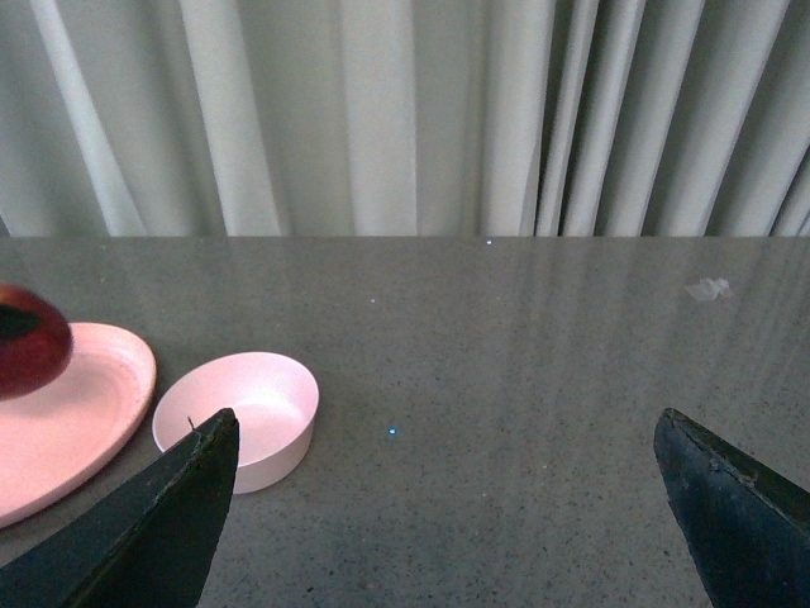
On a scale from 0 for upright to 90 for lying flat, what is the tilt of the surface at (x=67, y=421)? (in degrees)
89
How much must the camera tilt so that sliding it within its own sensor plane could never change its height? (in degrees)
58
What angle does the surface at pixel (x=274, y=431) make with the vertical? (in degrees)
88
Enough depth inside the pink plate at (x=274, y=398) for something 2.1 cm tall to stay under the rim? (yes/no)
yes
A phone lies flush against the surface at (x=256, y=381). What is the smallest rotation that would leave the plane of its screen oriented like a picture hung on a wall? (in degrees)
28
